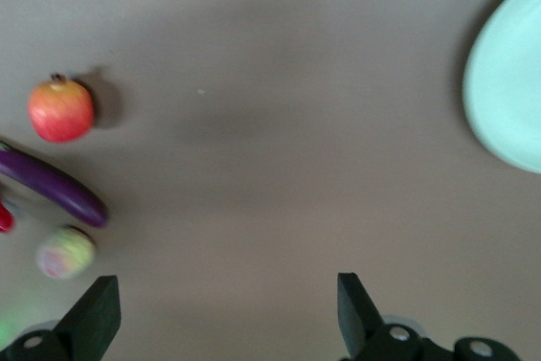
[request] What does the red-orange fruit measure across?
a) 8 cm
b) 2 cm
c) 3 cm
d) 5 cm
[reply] a
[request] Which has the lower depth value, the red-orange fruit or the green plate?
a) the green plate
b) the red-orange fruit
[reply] a
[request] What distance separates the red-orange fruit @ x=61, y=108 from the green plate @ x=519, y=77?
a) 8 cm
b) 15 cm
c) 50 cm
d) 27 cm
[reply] c
